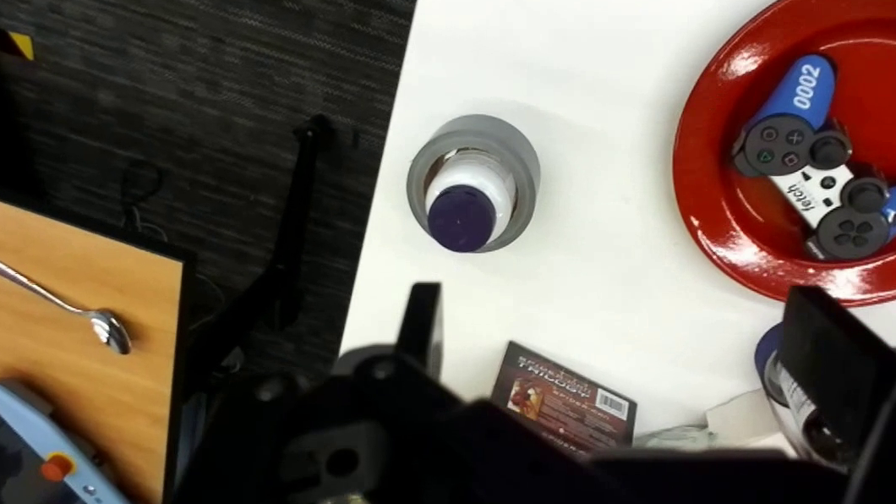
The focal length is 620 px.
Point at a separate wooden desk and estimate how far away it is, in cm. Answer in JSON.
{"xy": [140, 298], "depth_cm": 69.2}
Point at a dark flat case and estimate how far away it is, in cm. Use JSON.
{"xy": [562, 400], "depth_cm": 58.1}
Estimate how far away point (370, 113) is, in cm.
130.9
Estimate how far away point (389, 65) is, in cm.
126.0
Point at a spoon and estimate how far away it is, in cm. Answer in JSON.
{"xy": [111, 330], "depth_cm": 69.1}
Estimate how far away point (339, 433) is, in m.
0.11
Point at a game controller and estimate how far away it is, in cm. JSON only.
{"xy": [812, 192], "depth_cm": 44.9}
